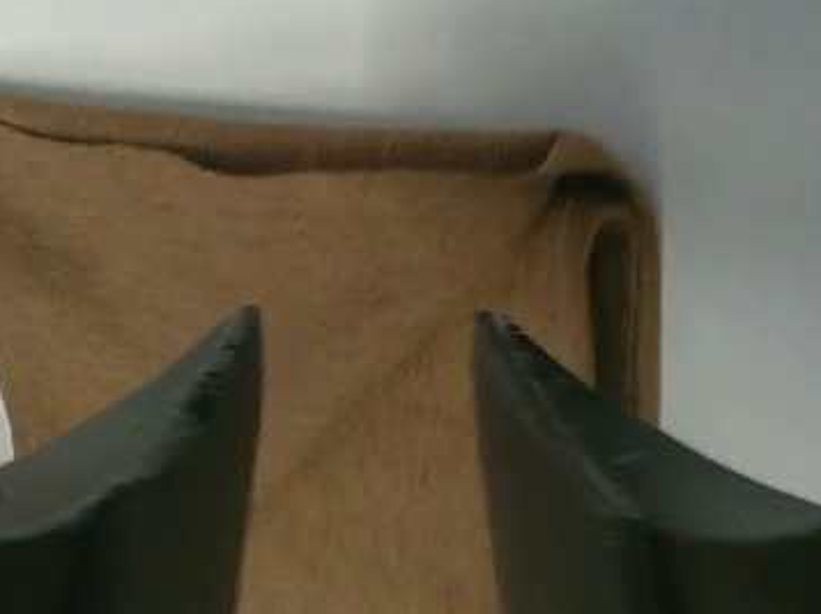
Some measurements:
Guess how far the brown cloth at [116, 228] is from the lens. (in inches) Just the number.
10.9
Which way should the end effector shift to line up with the brown cloth, left or right?
left
